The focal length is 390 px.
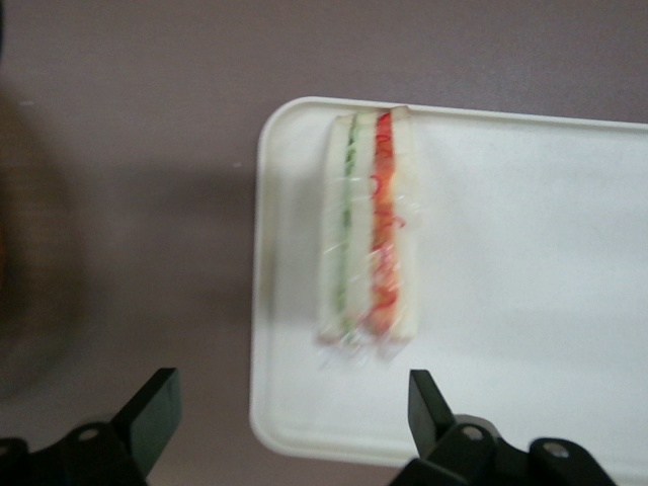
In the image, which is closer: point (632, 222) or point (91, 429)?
point (91, 429)

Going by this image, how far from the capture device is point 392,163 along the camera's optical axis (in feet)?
0.772

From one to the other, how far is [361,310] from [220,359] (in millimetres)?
138

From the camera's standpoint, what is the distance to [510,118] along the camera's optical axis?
0.246 metres

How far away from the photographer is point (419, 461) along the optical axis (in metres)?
0.088

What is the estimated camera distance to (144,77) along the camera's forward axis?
0.253 m

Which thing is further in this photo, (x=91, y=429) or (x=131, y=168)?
(x=131, y=168)

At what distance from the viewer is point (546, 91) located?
241mm

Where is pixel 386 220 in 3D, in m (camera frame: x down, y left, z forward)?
(-0.016, -0.034, 0.226)

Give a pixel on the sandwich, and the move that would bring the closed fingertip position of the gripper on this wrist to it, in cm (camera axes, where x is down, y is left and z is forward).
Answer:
(367,228), offset (-6.4, -3.5, 6.2)

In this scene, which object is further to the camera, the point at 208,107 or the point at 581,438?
the point at 581,438

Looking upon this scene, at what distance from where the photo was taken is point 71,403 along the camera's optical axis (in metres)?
0.320

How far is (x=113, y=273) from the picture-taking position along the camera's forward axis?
0.289m

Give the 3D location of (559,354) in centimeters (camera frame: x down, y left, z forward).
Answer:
(7.8, -16.9, 28.4)

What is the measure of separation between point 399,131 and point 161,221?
0.174 meters

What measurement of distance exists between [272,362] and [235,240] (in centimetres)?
9.7

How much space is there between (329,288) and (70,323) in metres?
0.211

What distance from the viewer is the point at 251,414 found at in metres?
0.310
